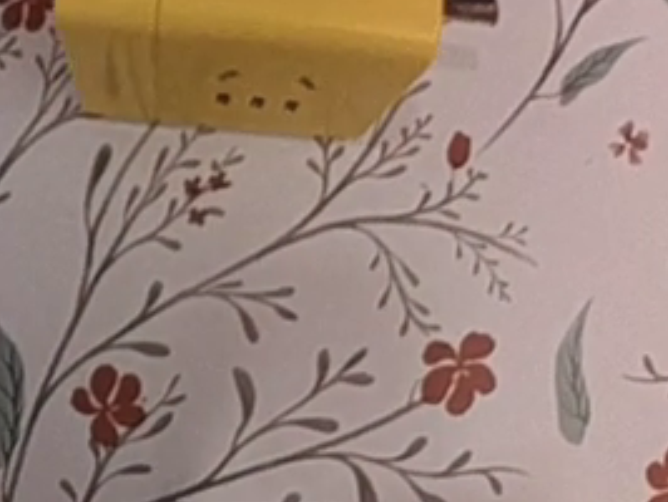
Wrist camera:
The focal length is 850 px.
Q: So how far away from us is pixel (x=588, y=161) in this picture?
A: 195 mm
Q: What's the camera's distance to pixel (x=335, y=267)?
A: 179 mm
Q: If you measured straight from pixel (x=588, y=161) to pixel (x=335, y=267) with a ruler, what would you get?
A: 66 mm
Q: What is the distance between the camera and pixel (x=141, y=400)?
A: 168 mm
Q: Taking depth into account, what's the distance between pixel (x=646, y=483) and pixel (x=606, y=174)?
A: 73 mm
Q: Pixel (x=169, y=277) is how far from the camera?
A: 172 mm
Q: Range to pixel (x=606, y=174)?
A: 195 mm
